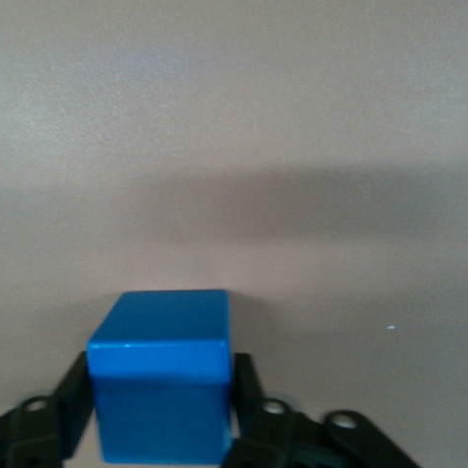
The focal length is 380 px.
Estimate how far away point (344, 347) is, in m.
0.17
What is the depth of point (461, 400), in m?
0.17
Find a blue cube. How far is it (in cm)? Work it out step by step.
Position in the image: (161, 385)
Endpoints: (91, 377), (231, 377)
Apparent span = 231 − 91 = 140 px
Physical span ≈ 4.8 cm
Depth = focal length × physical span ÷ apparent span = 380 × 4.8 ÷ 140 = 13.0 cm
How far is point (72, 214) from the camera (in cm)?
16.7
